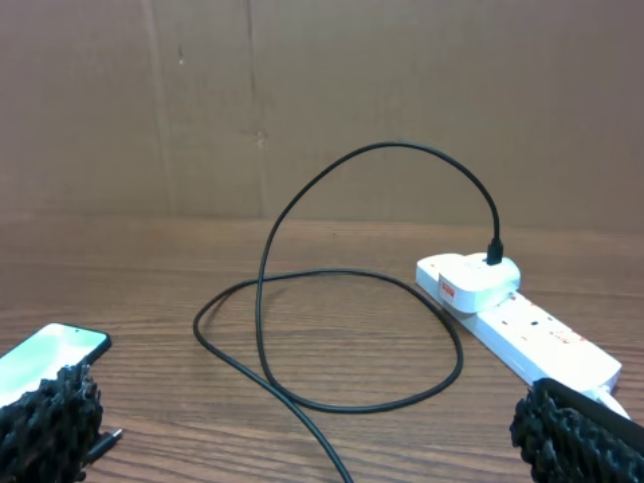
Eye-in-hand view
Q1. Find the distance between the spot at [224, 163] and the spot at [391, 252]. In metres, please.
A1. 0.270

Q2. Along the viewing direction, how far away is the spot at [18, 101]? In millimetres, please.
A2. 621

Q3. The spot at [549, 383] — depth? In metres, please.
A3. 0.090

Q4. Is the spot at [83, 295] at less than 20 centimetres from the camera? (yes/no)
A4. No

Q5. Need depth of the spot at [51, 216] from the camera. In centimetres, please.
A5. 68.1

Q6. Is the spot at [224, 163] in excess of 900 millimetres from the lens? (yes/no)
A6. No

